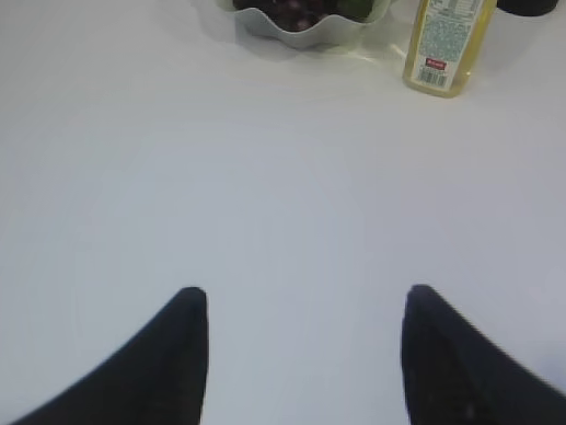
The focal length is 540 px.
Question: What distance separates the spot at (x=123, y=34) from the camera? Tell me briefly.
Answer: The distance between the lens and the spot at (x=123, y=34) is 554 millimetres.

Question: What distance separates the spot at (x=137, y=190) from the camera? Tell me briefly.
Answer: The distance between the lens and the spot at (x=137, y=190) is 437 millimetres.

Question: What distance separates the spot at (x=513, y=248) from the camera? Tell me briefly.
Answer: The distance between the lens and the spot at (x=513, y=248) is 403 millimetres.

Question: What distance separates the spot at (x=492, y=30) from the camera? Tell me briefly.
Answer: The distance between the lens and the spot at (x=492, y=30) is 557 millimetres.

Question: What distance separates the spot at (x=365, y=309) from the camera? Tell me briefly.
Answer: The distance between the lens and the spot at (x=365, y=309) is 375 millimetres.

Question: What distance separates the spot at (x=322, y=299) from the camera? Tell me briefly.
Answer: The distance between the lens and the spot at (x=322, y=299) is 380 millimetres.

